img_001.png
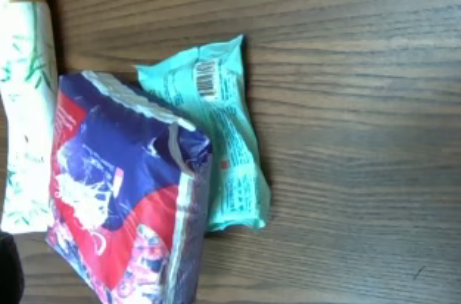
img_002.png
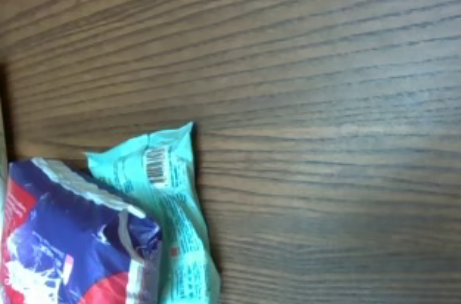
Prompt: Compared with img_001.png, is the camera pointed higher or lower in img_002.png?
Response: higher

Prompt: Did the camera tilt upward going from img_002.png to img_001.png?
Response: no

